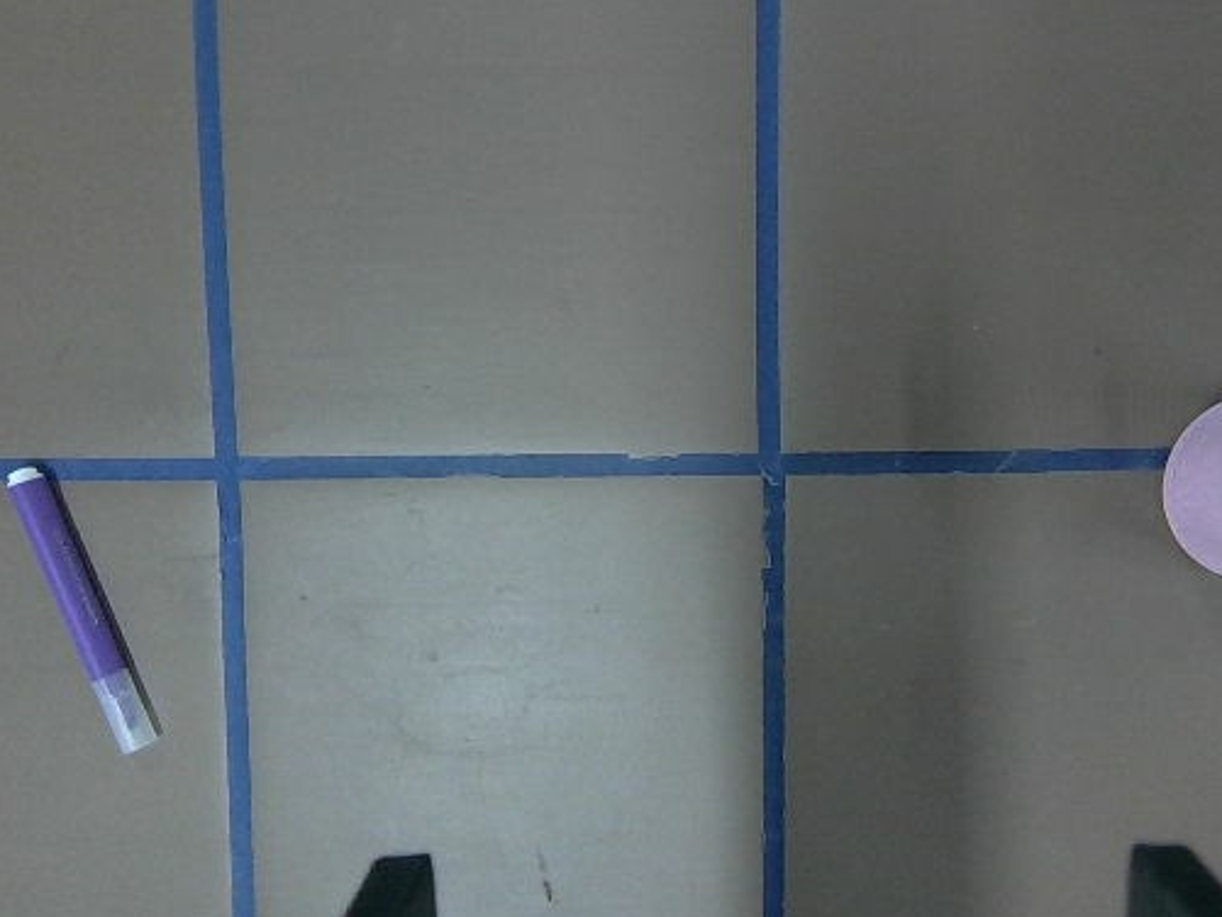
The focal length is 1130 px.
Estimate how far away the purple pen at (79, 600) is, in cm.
50.1
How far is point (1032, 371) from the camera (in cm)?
50.0
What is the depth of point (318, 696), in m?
0.51
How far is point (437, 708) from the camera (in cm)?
51.0
